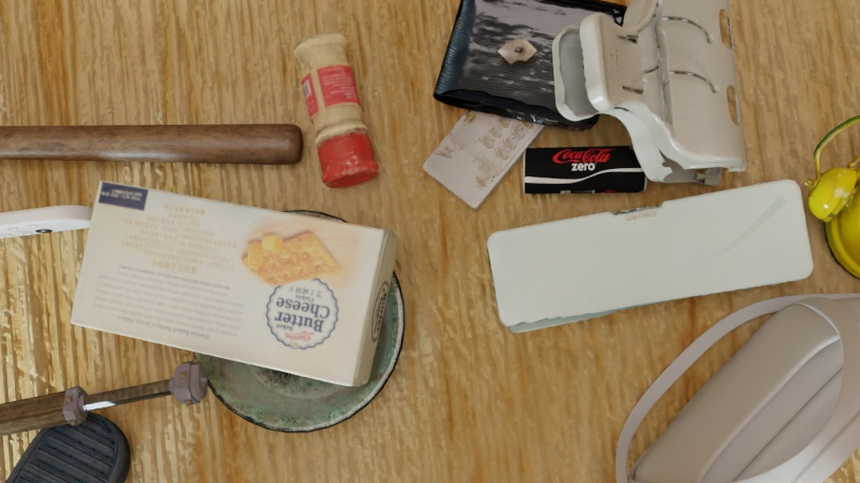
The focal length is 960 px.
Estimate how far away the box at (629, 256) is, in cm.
63.8
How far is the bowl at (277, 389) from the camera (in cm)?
69.7
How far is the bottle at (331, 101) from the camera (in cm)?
69.8
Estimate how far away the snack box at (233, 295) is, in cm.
65.9
